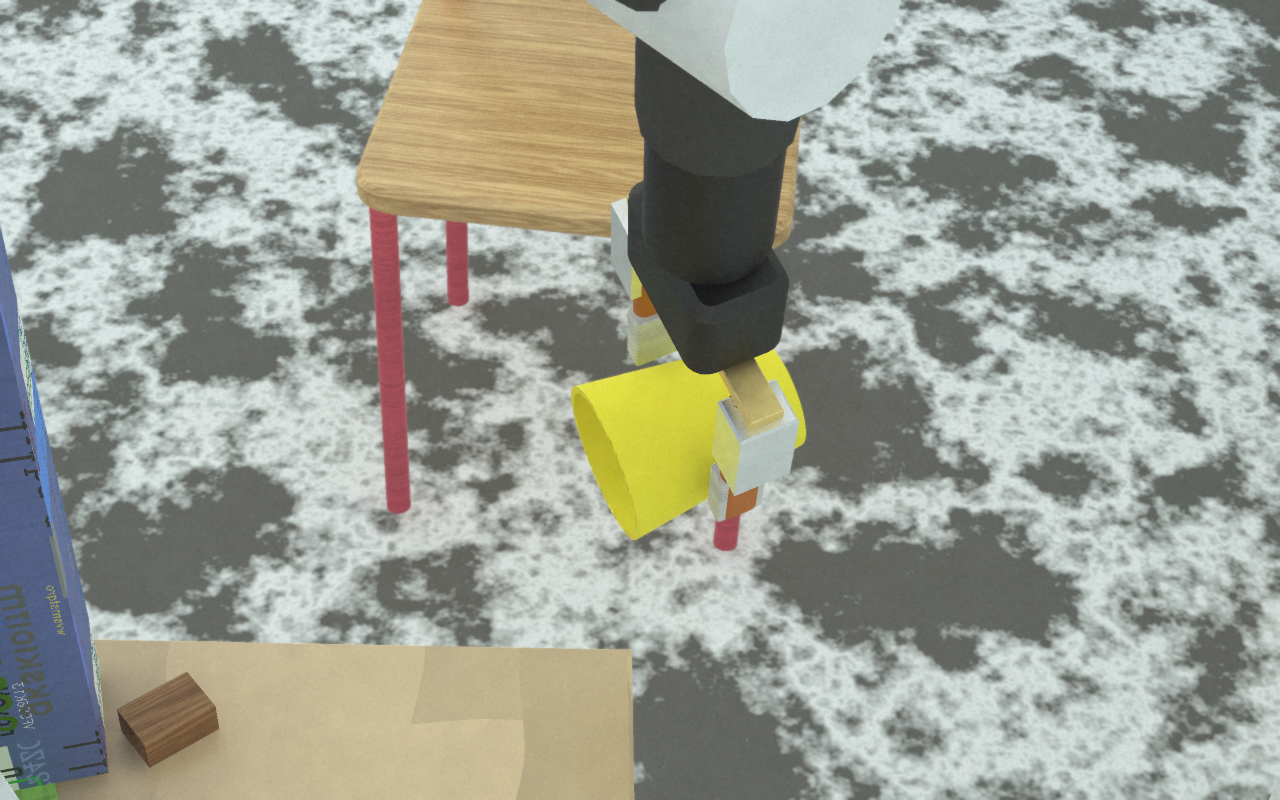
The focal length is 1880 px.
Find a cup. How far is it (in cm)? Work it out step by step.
Location: (658, 437)
Edge pixels: (641, 369), (682, 512)
Size in pixels = sqrt((682 - 641)**2 + (512 - 369)**2) = 149 px
Actual size ~ 5.9 cm
Depth = focal length * actual size / size in pixels = 1880 * 5.9 / 149 = 74.4 cm
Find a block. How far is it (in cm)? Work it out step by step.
Location: (168, 719)
Edge pixels: (129, 740), (207, 696)
Size in pixels = sqrt((207 - 129)**2 + (740 - 696)**2) = 90 px
Actual size ~ 3.5 cm
Depth = focal length * actual size / size in pixels = 1880 * 3.5 / 90 = 73.1 cm
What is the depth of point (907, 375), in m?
2.388
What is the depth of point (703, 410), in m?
0.730
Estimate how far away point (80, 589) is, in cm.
74.9
